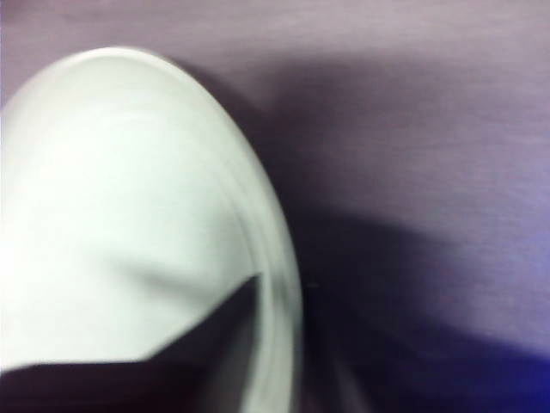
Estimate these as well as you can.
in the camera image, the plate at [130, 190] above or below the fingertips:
above
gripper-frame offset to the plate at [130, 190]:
left by 7cm; up by 2cm; forward by 5cm
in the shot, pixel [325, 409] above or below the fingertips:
below
